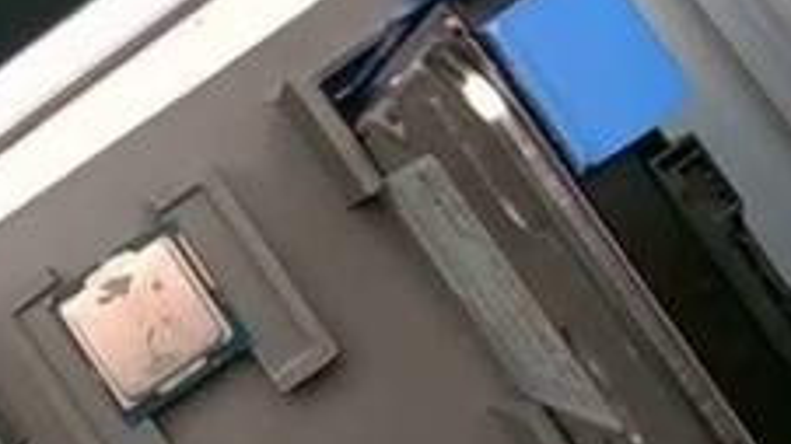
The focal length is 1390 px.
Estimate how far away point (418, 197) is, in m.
0.289
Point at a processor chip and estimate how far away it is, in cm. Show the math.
Pixel: (145, 316)
Opposite edges: (107, 260), (188, 382)
Apparent size = √((188 - 107)² + (382 - 260)²) = 146 px
Real size ≈ 3.5 cm
Distance = focal length × real size / apparent size = 1390 × 3.5 / 146 = 33.3 cm
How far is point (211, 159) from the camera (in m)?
0.348
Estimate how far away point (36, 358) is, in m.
0.336
